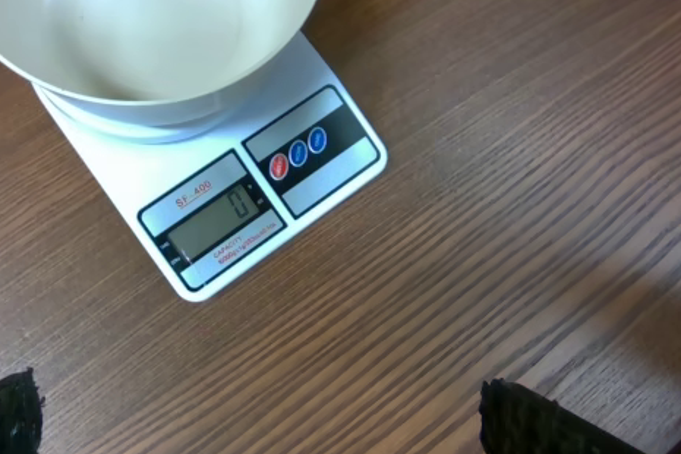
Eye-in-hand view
Robot, how far forward along the gripper's pointing direction is the scale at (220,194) from your fingertips?
Answer: approximately 18 centimetres
Relative to the gripper, how far over to the left or right is the scale?
Answer: left by 3 centimetres
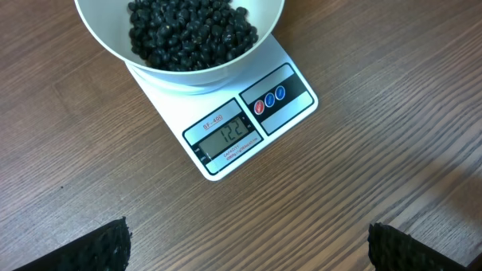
Robot, how far forward along the gripper's pointing direction is the scale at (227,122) from your fingertips?
Answer: approximately 18 centimetres
Relative to the gripper, how far over to the left or right is the scale?
Answer: left by 3 centimetres
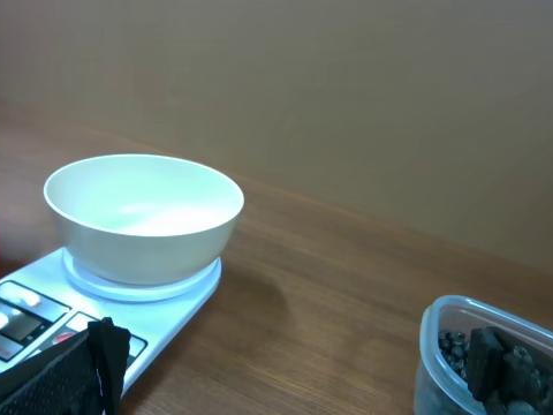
Robot, how far forward along the gripper's pointing direction is the bowl at (146,208) from your fingertips?
Answer: approximately 29 centimetres
Relative to the gripper, how far over to the left or right is the bowl at (146,208)?
Answer: left by 17 centimetres
